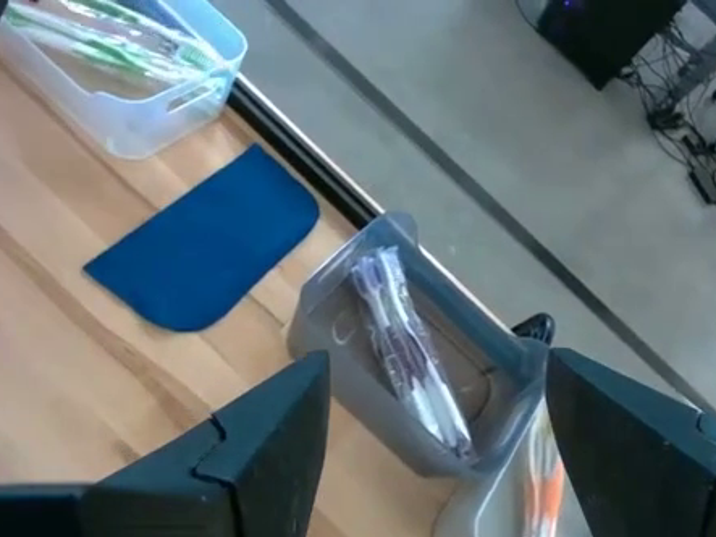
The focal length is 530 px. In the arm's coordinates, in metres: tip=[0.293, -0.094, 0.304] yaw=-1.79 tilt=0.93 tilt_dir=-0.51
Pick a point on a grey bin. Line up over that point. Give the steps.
Grey bin: pixel (495, 363)
Going straight down, the gripper lands at: (255, 520)
Offset right in the image ≈ 0.202 m
Offset up in the image ≈ 0.144 m
Image right, in the arm's axes = (cos(yaw), sin(yaw)) = (cos(-1.79), sin(-1.79)) = (-0.217, -0.976)
Image up, in the arm's axes = (-sin(yaw), cos(yaw)) = (0.976, -0.217)
Move = offset right × image right + offset up × image up = 0.202 × (-0.217, -0.976) + 0.144 × (0.976, -0.217) = (0.097, -0.228) m
New position = tip + move = (0.293, -0.094) + (0.097, -0.228) = (0.390, -0.322) m
Distance to move = √(0.097² + (-0.228)²) = 0.248 m
Lined up to begin with (within 0.02 m)? 0.248 ≥ 0.02, so no
